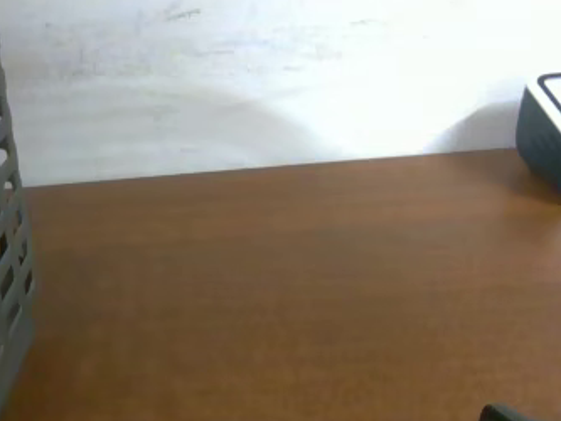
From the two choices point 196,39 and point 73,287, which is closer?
point 73,287

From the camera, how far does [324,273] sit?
1.441ft

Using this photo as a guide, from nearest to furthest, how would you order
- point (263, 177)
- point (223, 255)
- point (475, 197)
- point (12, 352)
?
point (12, 352)
point (223, 255)
point (475, 197)
point (263, 177)

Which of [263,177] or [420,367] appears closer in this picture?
[420,367]

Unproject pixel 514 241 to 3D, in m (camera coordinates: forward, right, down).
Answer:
(0.473, 0.190, 0.026)

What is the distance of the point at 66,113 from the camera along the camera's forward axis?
0.592m

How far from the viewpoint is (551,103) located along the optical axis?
541mm

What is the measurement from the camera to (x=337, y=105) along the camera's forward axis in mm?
619

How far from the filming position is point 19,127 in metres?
0.593

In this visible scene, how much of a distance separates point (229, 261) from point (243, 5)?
269 mm

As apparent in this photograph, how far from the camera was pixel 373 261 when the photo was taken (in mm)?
452

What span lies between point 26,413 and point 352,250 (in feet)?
0.924

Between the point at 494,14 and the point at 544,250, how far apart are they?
10.32 inches

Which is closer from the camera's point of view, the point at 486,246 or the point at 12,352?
the point at 12,352

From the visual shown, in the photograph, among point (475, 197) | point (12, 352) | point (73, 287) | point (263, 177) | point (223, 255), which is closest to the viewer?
point (12, 352)

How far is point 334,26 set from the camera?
58.0 cm

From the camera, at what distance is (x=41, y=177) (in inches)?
24.53

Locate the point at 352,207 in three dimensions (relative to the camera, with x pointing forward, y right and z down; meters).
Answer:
(0.537, 0.067, -0.002)

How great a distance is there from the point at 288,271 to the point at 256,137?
0.749 feet

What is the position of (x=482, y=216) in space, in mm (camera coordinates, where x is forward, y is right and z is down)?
(513, 177, 6)

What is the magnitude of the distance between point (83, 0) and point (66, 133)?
144 millimetres

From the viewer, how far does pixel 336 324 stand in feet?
1.258

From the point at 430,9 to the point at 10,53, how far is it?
1.423 ft
